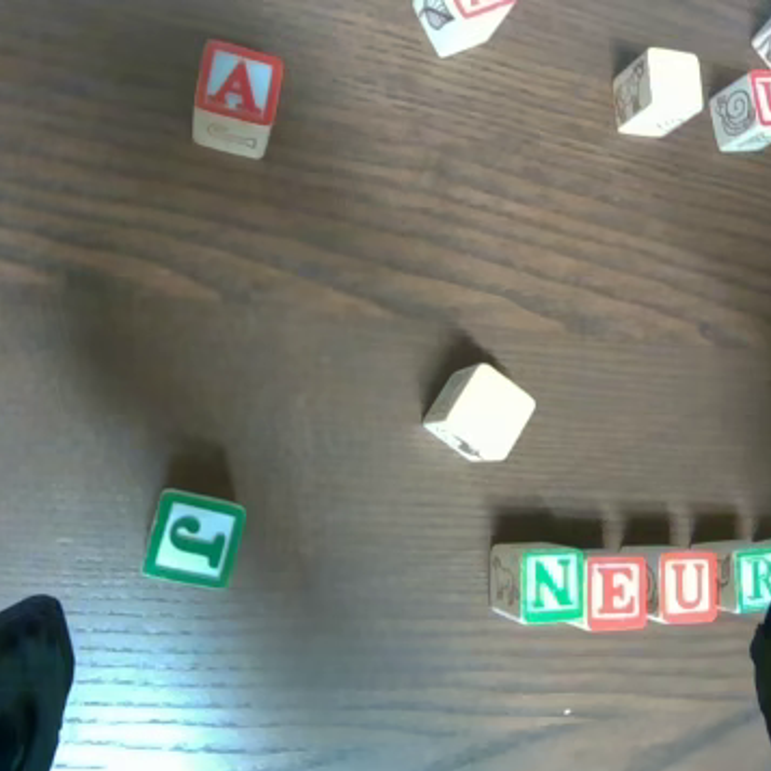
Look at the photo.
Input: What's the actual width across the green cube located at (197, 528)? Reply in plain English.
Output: roughly 1.2 inches
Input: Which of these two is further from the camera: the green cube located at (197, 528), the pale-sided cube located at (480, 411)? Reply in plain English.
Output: The more distant is the pale-sided cube.
